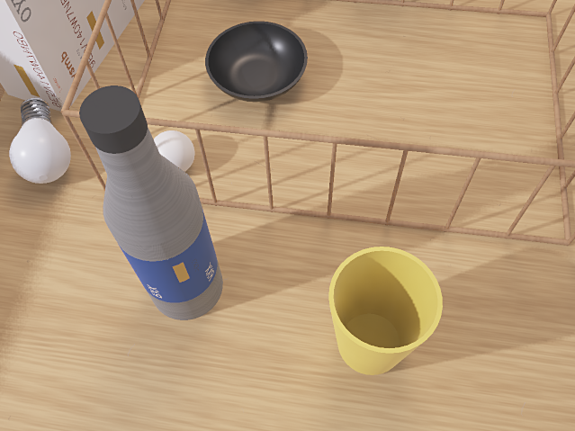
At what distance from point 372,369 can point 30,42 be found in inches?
15.12

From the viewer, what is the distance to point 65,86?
1.886 ft

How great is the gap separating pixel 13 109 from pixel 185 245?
31.7 cm

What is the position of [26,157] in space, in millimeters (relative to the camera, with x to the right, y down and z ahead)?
(-221, -49, 512)

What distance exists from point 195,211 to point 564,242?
1.039ft

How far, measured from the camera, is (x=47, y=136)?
520 mm

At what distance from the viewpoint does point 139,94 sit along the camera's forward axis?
1.949ft

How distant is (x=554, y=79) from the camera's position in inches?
23.26

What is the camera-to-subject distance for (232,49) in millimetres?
610

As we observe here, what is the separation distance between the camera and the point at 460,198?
0.471 metres

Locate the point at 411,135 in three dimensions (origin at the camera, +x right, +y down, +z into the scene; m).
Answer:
(0.116, -0.075, 0.570)

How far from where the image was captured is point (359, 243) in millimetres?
517

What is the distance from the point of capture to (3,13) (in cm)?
48.3

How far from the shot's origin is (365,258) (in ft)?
1.349

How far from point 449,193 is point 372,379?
0.180m

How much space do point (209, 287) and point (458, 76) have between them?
1.081 feet

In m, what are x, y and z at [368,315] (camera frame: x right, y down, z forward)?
(0.064, 0.079, 0.482)
